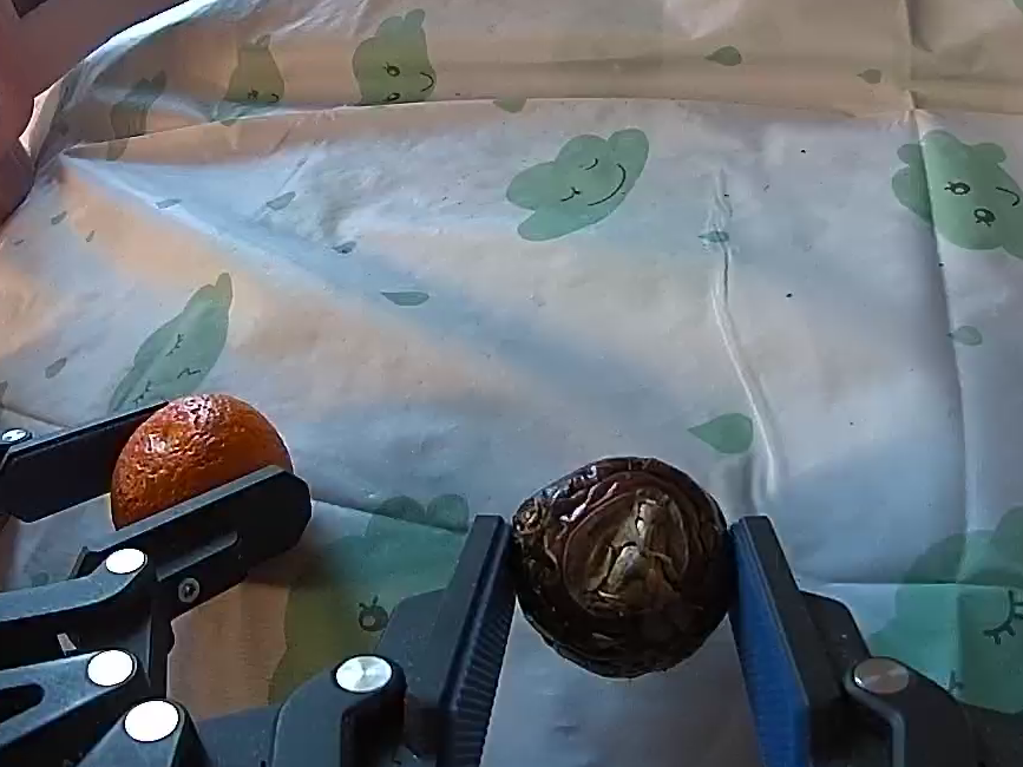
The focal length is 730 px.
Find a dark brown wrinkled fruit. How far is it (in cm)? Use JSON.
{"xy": [622, 565], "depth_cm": 10.5}
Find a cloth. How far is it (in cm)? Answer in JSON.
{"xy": [891, 214], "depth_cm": 19.6}
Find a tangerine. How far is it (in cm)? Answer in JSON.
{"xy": [196, 443], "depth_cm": 13.6}
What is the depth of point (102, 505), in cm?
17.0
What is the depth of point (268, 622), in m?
0.141
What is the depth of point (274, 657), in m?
0.134
